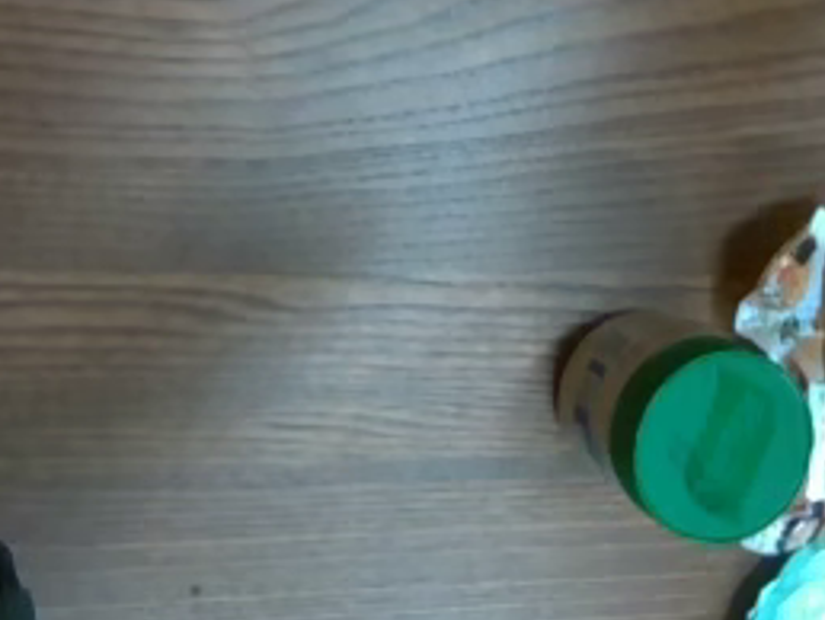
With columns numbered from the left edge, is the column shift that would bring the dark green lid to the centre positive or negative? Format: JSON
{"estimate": "negative"}
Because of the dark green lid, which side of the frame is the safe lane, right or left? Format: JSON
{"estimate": "left"}
